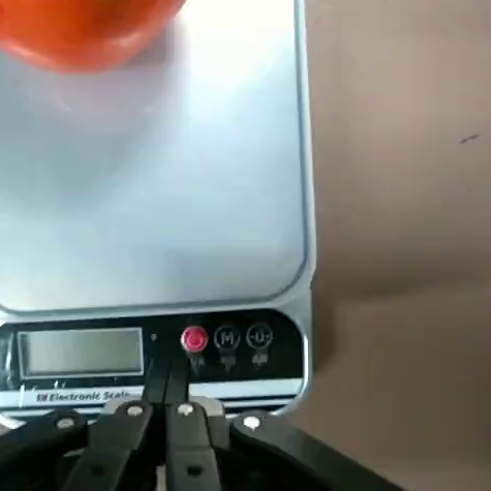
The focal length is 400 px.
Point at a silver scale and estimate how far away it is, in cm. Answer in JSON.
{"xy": [130, 202], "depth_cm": 16.5}
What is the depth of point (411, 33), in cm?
19.6
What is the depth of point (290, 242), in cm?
16.8
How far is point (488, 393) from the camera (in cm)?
20.7
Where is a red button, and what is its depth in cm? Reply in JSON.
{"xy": [194, 340], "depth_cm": 18.3}
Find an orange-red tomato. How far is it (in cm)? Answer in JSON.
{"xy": [69, 26], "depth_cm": 10.8}
